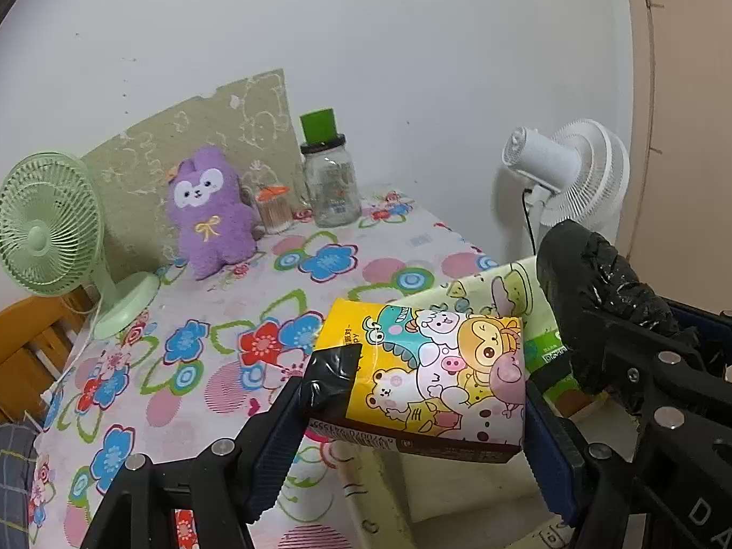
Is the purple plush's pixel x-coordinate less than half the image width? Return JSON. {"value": "yes"}
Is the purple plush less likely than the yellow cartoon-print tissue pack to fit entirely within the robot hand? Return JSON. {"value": "yes"}
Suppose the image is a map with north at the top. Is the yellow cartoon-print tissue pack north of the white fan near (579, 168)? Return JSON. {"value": "no"}
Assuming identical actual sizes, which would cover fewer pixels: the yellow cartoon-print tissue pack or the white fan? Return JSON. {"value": "the white fan"}
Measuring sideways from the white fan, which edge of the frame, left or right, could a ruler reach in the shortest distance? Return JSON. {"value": "right"}
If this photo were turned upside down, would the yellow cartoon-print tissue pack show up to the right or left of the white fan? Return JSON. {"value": "right"}
